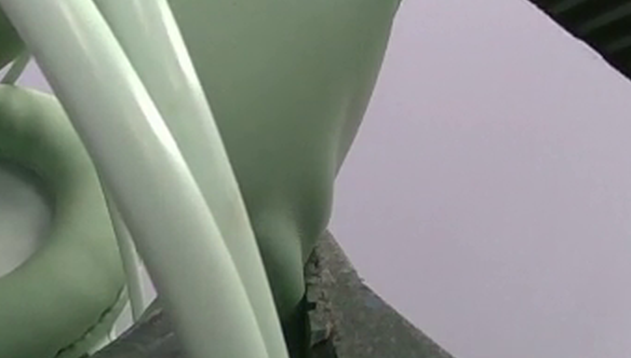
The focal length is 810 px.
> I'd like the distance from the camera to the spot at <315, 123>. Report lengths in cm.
10.8
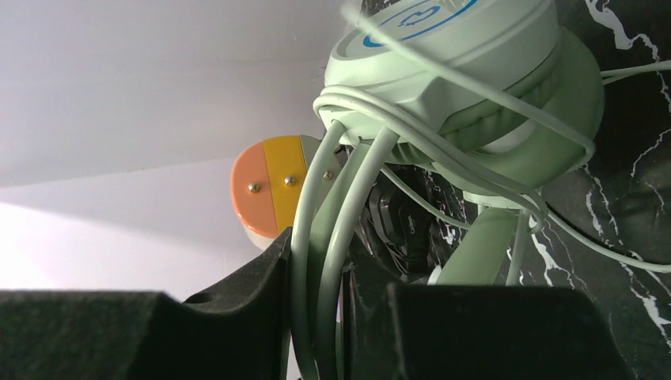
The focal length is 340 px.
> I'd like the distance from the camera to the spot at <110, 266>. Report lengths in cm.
88.8
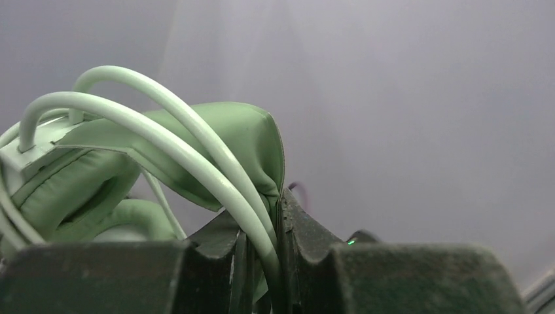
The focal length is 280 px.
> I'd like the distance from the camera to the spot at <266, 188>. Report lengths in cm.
11.7
